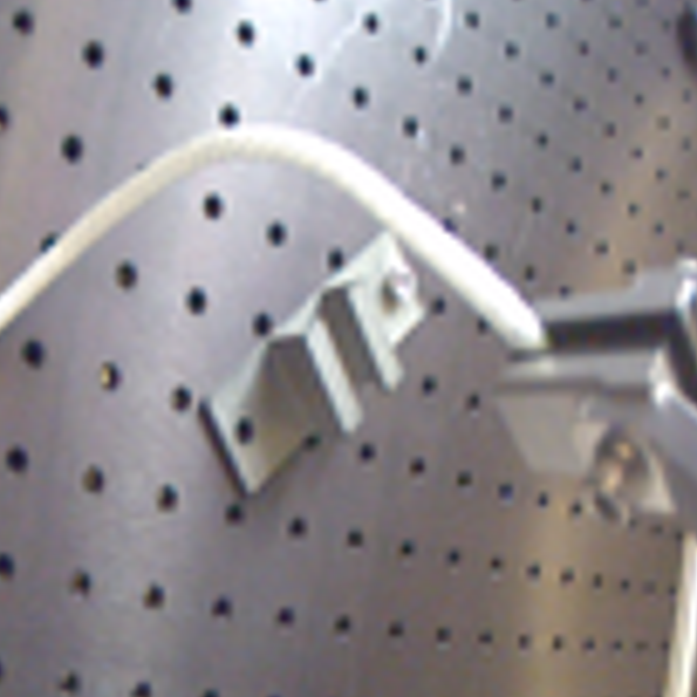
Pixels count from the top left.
Question: Where in the image do you see any fixture, and how far from the camera (in centimetres)?
Answer: (317, 372), 22.2 centimetres

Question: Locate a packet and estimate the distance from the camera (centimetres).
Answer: Not in view

